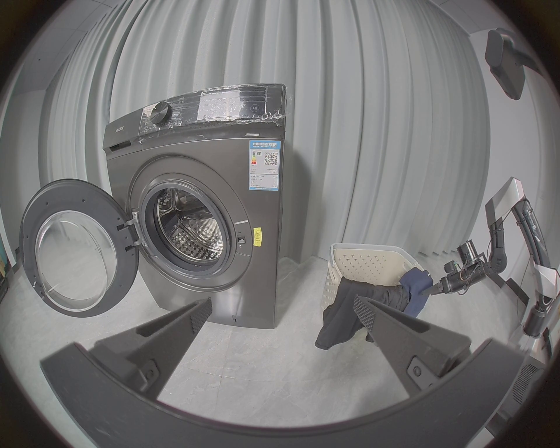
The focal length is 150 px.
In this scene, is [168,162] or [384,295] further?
[384,295]

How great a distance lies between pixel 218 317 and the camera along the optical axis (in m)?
0.55

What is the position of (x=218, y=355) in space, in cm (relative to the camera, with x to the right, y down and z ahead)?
(-24.2, 52.5, 45.7)

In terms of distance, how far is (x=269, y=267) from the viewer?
42.8 centimetres

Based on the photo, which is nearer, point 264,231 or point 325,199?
point 264,231

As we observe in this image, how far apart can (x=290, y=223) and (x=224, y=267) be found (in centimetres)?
62.3

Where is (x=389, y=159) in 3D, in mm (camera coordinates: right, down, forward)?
(718, -417, 816)

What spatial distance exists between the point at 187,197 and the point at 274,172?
0.56m

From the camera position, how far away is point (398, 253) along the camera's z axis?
59.4 centimetres

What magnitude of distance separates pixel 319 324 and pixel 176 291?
25.34 inches

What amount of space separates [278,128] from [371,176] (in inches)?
31.23

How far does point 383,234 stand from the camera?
978 mm

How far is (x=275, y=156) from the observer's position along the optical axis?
0.31 meters

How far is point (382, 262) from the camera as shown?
636 millimetres

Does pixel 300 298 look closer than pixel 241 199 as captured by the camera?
No

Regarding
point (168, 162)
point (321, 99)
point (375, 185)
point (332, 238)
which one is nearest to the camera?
point (168, 162)

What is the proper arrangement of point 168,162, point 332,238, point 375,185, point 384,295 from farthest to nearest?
point 332,238
point 375,185
point 384,295
point 168,162

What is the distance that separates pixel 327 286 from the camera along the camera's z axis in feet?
2.00

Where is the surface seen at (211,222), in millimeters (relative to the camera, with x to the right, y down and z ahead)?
(-336, -2, 706)

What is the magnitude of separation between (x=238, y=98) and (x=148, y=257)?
60.0 cm

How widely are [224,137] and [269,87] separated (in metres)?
0.14

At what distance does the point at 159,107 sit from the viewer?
24.6 cm

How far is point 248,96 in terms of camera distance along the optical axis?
10.05 inches
